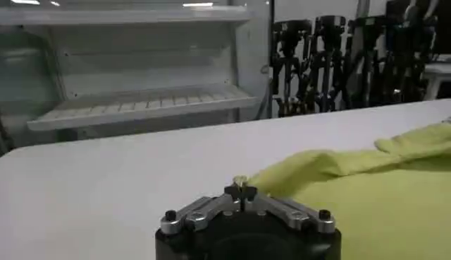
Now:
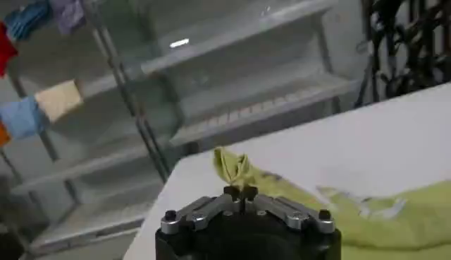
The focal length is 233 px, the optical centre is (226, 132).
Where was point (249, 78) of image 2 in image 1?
[153, 71]
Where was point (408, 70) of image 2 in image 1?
[297, 99]
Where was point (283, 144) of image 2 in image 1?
[163, 148]
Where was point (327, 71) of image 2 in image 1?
[234, 82]
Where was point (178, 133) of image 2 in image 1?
[46, 116]
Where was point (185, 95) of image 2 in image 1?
[69, 70]
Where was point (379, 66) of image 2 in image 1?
[277, 90]
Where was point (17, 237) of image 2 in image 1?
out of view
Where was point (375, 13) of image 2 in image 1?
[280, 42]
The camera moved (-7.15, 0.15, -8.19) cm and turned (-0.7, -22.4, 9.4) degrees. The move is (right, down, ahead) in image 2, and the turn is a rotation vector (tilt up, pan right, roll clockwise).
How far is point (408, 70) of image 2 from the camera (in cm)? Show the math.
In image 1: (297, 99)
Lens distortion: small
With the camera's turn undone = (297, 99) rotated by (0.7, 22.4, -9.4) degrees = (408, 66)
Disparity in y = 66 - 70 = -4 px, too small to triangulate
Estimated depth ≈ 102.7 cm
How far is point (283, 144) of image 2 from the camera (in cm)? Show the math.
In image 1: (163, 148)
Lens distortion: small
With the camera's turn undone = (163, 148) rotated by (0.7, 22.4, -9.4) degrees = (258, 147)
Disparity in x = 258 - 283 = -25 px
Pixels from centre = 258 - 226 = 32 px
Depth = (focal length × move right - pixels from centre × move ahead) / disparity = (233 × (-7.15) - 32 × (-8.19)) / (-25) = (-1665.95 - (-262.08)) / (-25) = -1403.87 / (-25) = 56.2 cm
